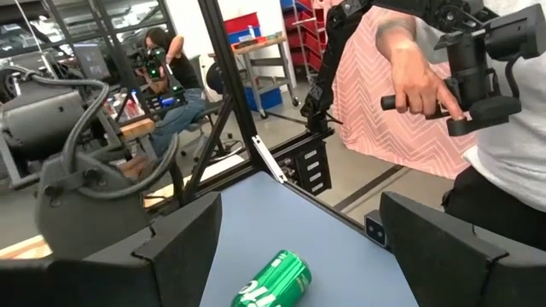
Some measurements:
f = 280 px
| the spot at pixel (42, 266) z-depth | 1.4 in. |
| farther object (the spot at pixel (344, 153) | the spot at pixel (18, 119)) | The spot at pixel (344, 153). |
| depth reading for the spot at pixel (414, 83) | 16.5 in. |
| the spot at pixel (250, 20) depth beyond the spot at pixel (257, 181) | 81.5 in. |
